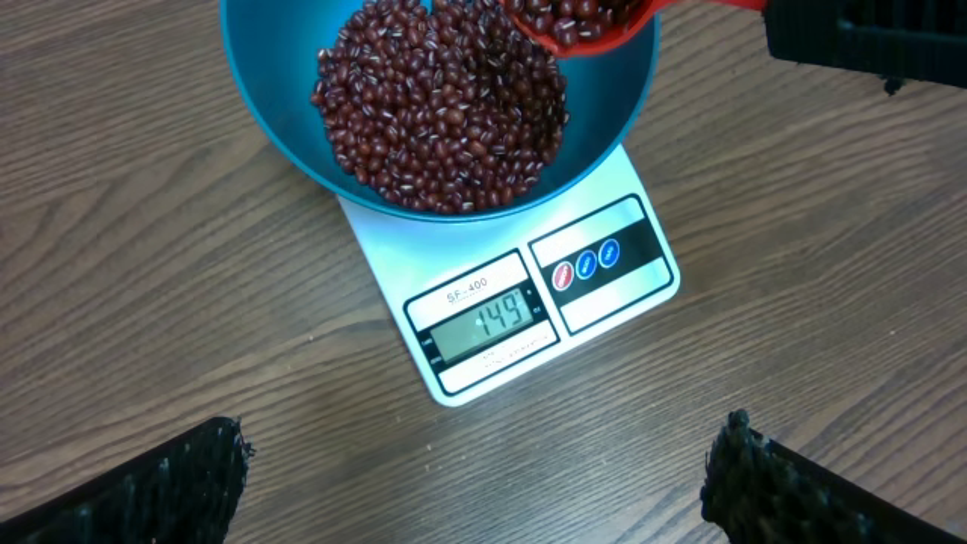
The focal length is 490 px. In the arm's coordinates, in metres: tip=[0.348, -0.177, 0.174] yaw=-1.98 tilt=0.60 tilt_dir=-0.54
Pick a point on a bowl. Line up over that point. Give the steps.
Bowl: pixel (274, 76)
Going straight down, the gripper lands at: (455, 380)
Gap right in the image ≈ -0.080 m
Gap up in the image ≈ 0.130 m
Image right, in the arm's axes = (cos(yaw), sin(yaw)) = (cos(-1.98), sin(-1.98)) = (-0.398, -0.917)
Image up, in the arm's axes = (-sin(yaw), cos(yaw)) = (0.917, -0.398)
Move = gap right · image right + gap up · image up = -0.080 · (-0.398, -0.917) + 0.130 · (0.917, -0.398) = (0.151, 0.022) m
Goal = tip + move = (0.348, -0.177) + (0.151, 0.022) = (0.499, -0.155) m
Length of the move = √(0.151² + 0.022²) = 0.153 m
Lined up before the move (within 0.02 m)? 0.153 ≥ 0.02, so no
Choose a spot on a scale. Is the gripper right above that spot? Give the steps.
Scale: pixel (522, 309)
Going straight down, the gripper lands at: (455, 380)
Gap right in the image ≈ 0.035 m
Gap up in the image ≈ 0.038 m
Image right, in the arm's axes = (cos(yaw), sin(yaw)) = (cos(-1.98), sin(-1.98)) = (-0.398, -0.917)
Image up, in the arm's axes = (-sin(yaw), cos(yaw)) = (0.917, -0.398)
Move = gap right · image right + gap up · image up = 0.035 · (-0.398, -0.917) + 0.038 · (0.917, -0.398) = (0.021, -0.047) m
Goal = tip + move = (0.348, -0.177) + (0.021, -0.047) = (0.369, -0.224) m
Length of the move = √(0.021² + (-0.047)²) = 0.051 m
Lined up (within 0.02 m)? 0.051 ≥ 0.02, so no
